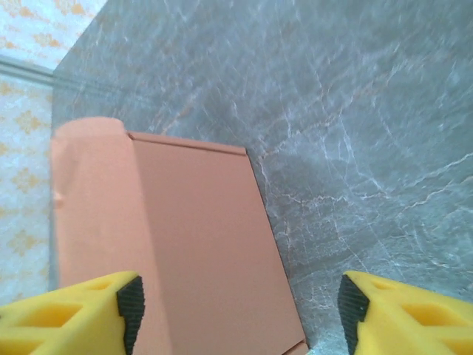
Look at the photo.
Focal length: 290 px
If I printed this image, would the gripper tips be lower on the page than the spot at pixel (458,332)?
no
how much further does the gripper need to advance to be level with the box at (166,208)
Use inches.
2.8 inches
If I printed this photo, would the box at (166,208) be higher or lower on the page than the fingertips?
higher
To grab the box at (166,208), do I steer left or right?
left
